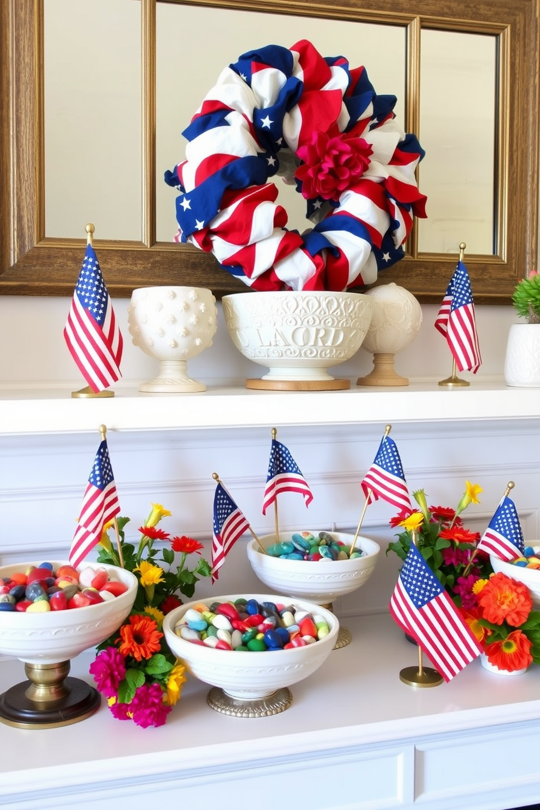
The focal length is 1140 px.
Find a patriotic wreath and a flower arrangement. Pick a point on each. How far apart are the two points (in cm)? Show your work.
Patriotic wreath: at (311, 156), depth ≈ 192.1 cm
Flower arrangement: at (142, 633), depth ≈ 177.6 cm
Gap across the image ≈ 82.1 cm
Depth gap = 192.1 - 177.6 = 14.5 cm
Straight-line distance = √(gap across the image² + depth gap²) = √(82.1² + 14.5²) = 83.4 cm
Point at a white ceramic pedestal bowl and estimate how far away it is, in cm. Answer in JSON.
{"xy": [250, 668], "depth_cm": 169.8}
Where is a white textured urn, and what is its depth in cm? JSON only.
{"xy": [297, 335], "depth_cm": 188.8}
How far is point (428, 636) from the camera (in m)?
1.814
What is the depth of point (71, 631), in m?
1.684
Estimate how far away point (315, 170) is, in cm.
192.8
